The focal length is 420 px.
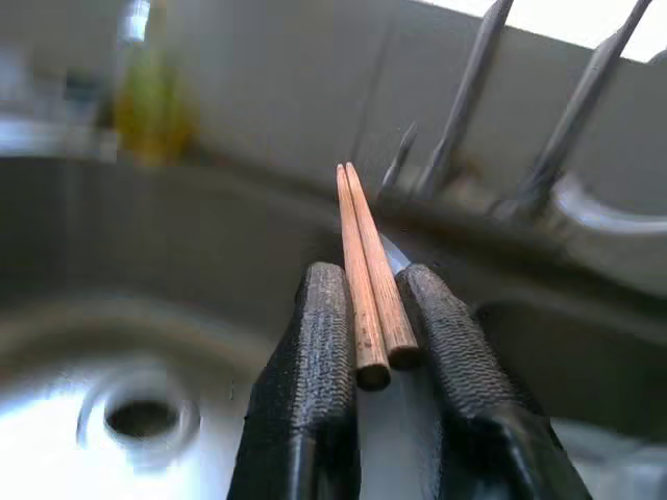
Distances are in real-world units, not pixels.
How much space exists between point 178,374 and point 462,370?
45.9cm

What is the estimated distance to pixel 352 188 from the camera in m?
0.213

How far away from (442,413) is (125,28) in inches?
18.14

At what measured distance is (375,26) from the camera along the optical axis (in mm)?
412

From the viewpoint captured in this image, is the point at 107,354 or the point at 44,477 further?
the point at 107,354

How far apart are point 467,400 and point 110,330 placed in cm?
50.4

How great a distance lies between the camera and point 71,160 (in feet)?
1.351

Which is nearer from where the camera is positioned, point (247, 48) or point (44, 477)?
point (44, 477)

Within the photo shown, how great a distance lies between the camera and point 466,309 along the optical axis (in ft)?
0.260

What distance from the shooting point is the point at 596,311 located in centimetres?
41.9

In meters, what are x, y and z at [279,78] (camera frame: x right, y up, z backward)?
(-0.056, 0.174, -0.445)

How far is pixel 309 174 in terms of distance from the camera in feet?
1.587

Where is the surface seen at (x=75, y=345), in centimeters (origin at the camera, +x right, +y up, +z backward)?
(-27.7, -10.9, -45.3)

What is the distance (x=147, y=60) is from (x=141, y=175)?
0.112 m

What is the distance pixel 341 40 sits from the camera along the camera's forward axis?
42.2cm

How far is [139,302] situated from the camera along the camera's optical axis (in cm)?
49.7

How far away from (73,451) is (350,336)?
0.414m

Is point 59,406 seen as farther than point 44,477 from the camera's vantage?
Yes

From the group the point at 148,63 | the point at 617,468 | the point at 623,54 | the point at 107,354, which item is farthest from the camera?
the point at 107,354

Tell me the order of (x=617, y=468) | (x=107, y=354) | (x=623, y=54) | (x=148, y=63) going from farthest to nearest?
1. (x=107, y=354)
2. (x=148, y=63)
3. (x=623, y=54)
4. (x=617, y=468)

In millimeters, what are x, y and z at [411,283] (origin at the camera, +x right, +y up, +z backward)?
(17, -9, -91)

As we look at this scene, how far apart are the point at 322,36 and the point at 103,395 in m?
0.421

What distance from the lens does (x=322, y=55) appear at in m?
0.430
